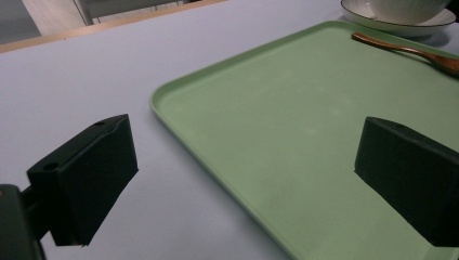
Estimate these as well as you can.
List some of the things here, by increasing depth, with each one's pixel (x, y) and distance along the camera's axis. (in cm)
- green tray: [278, 125]; 23.0 cm
- brown wooden spoon: [377, 43]; 35.7 cm
- white plate: [359, 12]; 43.5 cm

